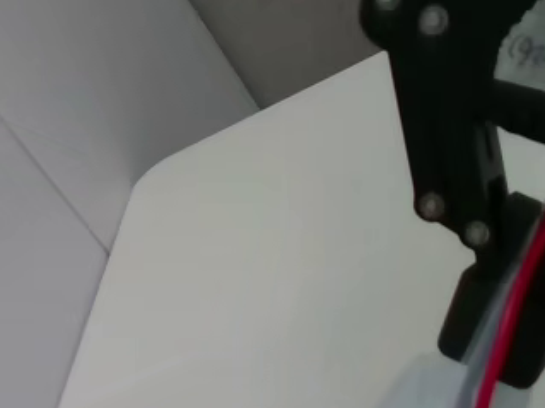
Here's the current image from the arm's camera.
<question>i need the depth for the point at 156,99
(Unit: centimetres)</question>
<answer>about 74.2 centimetres</answer>
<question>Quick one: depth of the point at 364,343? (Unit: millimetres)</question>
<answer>about 429 millimetres</answer>
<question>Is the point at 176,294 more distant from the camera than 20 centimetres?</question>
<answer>yes</answer>
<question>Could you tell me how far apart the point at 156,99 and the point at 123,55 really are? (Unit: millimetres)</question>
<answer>about 44 millimetres</answer>
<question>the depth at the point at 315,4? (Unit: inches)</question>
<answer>about 31.9 inches</answer>
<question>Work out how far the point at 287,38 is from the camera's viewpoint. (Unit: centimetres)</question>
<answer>about 83.8 centimetres</answer>
